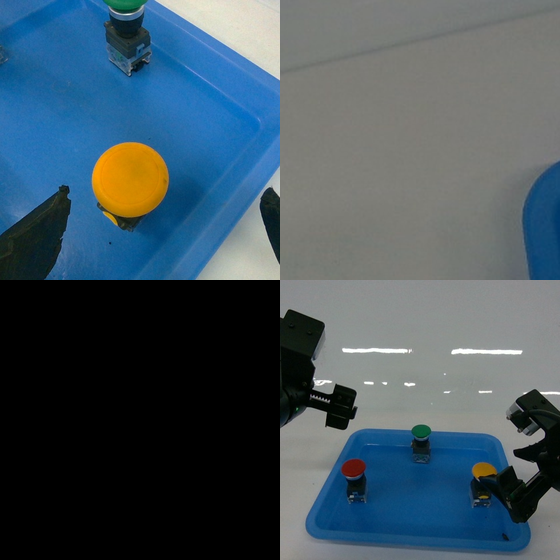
Input: What depth does the camera see point (436, 105) at? Tell me briefly.
Output: The estimated depth of point (436, 105) from the camera is 14in.
Input: Taking 23in as the threshold, is the tabletop located at (323, 204) beyond it from the camera? Write 1 for yes and 0 for no.
Output: 0
Input: What distance is there between point (436, 105) and the tabletop located at (323, 204)? Answer in a sentence.
Output: Going straight from point (436, 105) to the tabletop located at (323, 204) covers 4in.
Input: In the actual world, point (347, 151) is how far from point (416, 166)? Tell me briefly.
Output: The estimated distance from point (416, 166) to point (347, 151) is 2in.
Input: What's the depth of point (304, 224) in this frame? Tell me briefly.
Output: Point (304, 224) appears at a camera distance of 13in.
Input: What distance separates point (416, 166) from the camera? Tell me briefly.
Output: The camera sees point (416, 166) at a depth of 13in.
Input: Now find how far point (482, 221) is from point (508, 99). Tell me briefly.
Output: The straight-line distance between point (508, 99) and point (482, 221) is 3in.
Input: How much further from the camera does point (347, 151) appear to be than point (399, 254)? Tell me briefly.
Output: Point (347, 151) sits deeper in the scene than point (399, 254), by 2in.
